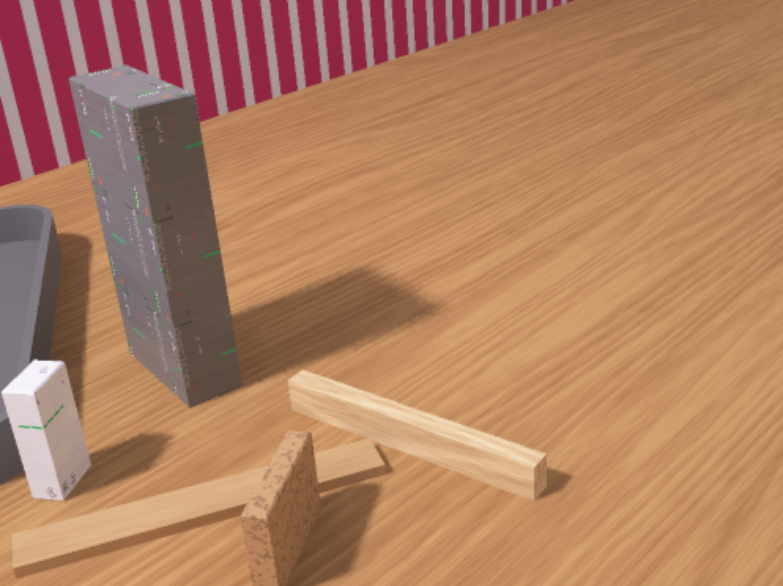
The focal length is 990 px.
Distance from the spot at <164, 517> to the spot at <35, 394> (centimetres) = 7.6 cm
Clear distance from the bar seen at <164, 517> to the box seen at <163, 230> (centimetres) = 7.3 cm
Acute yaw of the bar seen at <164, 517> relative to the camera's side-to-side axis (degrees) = 19°
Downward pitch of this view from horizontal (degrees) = 27°
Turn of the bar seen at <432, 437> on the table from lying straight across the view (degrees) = 36°
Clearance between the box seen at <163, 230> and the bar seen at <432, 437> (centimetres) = 3.8 cm
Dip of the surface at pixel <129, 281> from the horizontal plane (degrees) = 90°
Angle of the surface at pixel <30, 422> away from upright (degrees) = 0°
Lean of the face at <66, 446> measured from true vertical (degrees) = 0°
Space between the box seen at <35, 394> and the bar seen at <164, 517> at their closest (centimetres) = 2.1 cm
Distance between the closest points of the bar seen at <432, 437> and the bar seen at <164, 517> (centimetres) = 0.5 cm
